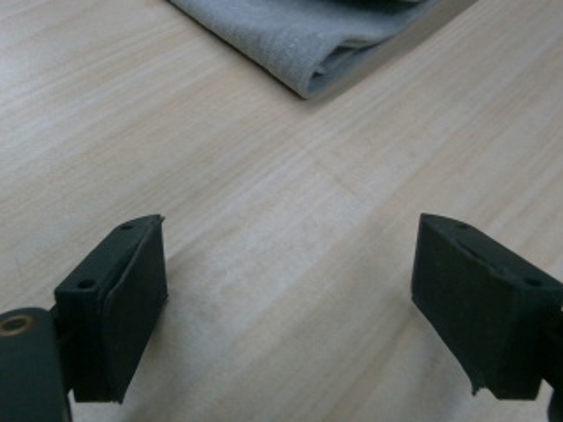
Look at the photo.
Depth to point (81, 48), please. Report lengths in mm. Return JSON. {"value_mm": 147}
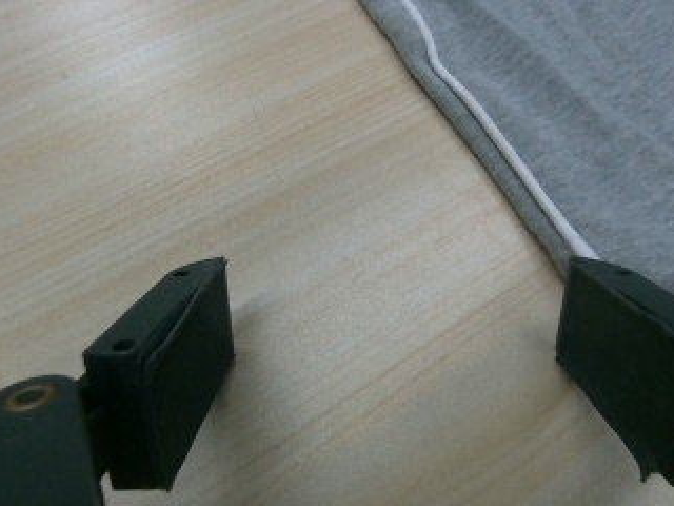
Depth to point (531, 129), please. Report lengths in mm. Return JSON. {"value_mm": 128}
